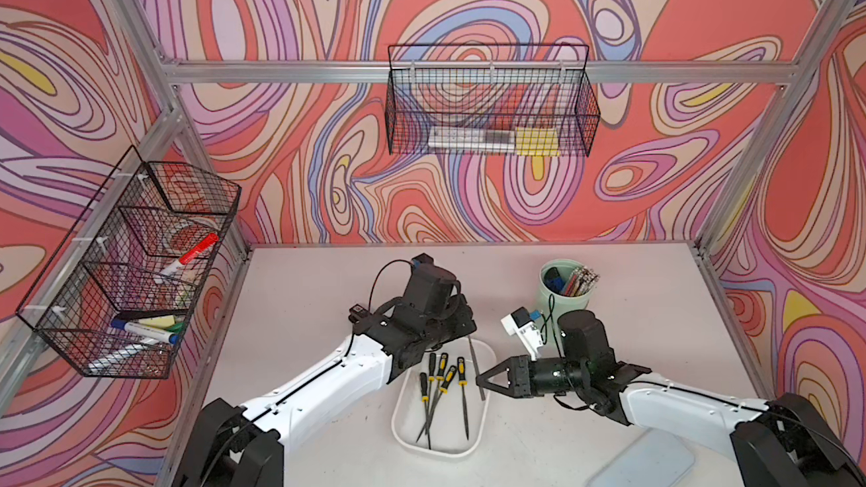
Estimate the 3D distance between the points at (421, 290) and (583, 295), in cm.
41.0
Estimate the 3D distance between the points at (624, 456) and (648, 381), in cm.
30.5
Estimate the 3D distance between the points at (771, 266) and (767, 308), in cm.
8.9
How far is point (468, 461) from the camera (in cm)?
88.3
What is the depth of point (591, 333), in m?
0.70
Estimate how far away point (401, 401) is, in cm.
88.9
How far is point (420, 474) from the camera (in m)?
0.87
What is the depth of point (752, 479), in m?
0.47
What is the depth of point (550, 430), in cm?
92.2
